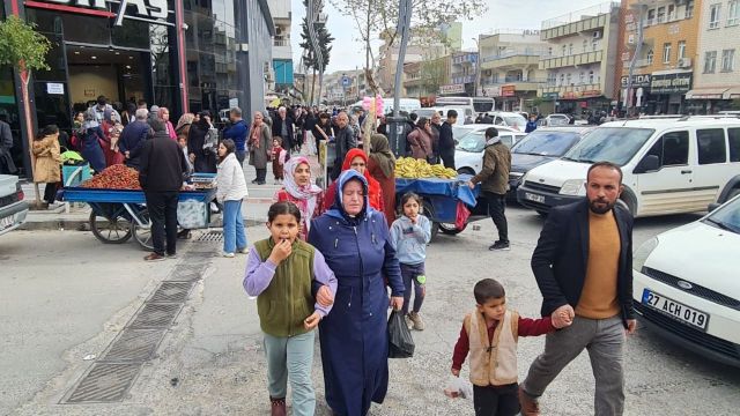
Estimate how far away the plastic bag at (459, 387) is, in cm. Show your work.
Edges: (443, 389), (472, 389)
True size ≈ 16.0 cm
Size in the image = 472 − 443 = 29 px
Focal length ≈ 540 px
Depth = focal length × true size ÷ size in the image = 540 × 16.0 ÷ 29 = 297.9 cm
